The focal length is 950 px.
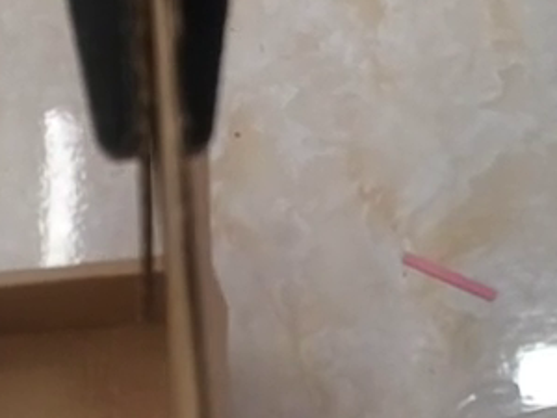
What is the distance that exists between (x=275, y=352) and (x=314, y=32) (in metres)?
0.130

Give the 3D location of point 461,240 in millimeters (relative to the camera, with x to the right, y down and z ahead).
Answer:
(66, 11, 341)

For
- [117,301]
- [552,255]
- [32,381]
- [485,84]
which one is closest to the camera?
[117,301]

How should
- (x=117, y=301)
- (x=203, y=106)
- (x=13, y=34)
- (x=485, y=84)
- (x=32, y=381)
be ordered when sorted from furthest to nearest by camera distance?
(x=13, y=34), (x=485, y=84), (x=32, y=381), (x=117, y=301), (x=203, y=106)

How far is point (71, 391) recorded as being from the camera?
0.987 feet

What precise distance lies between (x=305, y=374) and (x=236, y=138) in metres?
0.096

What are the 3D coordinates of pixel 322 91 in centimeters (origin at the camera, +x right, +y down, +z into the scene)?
(1.7, -4.6, 36.9)

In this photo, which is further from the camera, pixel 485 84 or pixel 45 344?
pixel 485 84

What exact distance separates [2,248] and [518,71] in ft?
0.698

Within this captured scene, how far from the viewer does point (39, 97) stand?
0.384 meters

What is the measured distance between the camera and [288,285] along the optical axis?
0.343 m

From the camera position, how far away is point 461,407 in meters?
0.320

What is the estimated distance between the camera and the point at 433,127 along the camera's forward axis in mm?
358

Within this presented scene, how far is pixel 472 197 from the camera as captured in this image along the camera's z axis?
0.346 metres

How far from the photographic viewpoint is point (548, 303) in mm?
329

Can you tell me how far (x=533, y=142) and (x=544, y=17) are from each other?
0.181ft

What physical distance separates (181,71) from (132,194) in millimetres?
264

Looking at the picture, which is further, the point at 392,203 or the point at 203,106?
the point at 392,203

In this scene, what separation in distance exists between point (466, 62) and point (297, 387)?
0.141m

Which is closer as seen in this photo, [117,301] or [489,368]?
[117,301]

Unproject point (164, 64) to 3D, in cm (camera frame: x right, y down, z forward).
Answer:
(-1.2, -1.5, 9.7)

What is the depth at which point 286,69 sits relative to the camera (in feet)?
1.229

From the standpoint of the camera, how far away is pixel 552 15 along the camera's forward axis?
36.9 cm
